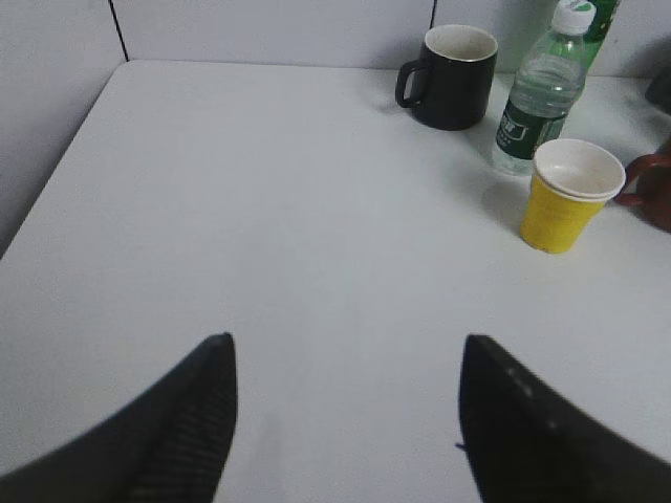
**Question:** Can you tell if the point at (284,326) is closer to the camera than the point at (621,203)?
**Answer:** yes

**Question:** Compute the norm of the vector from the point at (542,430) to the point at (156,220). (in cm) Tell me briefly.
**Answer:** ~44.4 centimetres

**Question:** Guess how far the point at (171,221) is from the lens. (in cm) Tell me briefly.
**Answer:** It's 47.7 centimetres away.

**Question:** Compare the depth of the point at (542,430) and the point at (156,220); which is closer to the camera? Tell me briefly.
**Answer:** It's the point at (542,430).

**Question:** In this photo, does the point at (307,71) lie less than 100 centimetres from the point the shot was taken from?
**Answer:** yes

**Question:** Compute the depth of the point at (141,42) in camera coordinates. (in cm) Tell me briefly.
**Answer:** It's about 65.7 centimetres away.

